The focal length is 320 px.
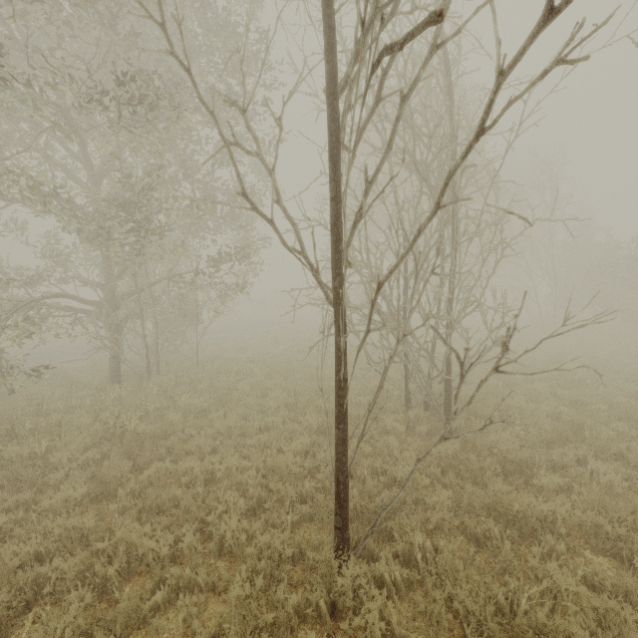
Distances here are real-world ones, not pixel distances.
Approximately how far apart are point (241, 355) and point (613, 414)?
13581 millimetres

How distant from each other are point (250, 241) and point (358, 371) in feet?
24.2

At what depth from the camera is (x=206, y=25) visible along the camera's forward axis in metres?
9.59

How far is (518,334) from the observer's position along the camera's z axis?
19.0 m

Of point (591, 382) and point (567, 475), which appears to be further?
point (591, 382)

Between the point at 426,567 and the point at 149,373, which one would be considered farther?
the point at 149,373

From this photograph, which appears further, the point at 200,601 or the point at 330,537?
the point at 330,537

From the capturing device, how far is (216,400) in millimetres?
9359

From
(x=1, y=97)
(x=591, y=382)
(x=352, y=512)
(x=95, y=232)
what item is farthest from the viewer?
(x=591, y=382)

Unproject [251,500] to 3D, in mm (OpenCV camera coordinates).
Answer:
(-1096, 2963, 5195)

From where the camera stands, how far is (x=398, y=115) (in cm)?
287

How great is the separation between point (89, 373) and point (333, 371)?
10.3 meters

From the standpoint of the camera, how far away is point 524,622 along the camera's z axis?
2816mm

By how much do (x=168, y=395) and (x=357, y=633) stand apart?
27.5 feet

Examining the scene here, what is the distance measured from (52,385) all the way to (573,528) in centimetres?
1624

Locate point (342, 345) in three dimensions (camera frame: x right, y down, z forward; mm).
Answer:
(236, 266, 3209)

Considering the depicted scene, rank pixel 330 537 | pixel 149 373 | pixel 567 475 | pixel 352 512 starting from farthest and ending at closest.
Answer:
1. pixel 149 373
2. pixel 567 475
3. pixel 352 512
4. pixel 330 537

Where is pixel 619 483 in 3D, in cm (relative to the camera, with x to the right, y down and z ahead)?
(497, 273, 528)

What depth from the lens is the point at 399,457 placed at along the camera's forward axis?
6027 mm

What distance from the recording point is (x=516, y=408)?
8.23 metres

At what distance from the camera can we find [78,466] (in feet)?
21.6
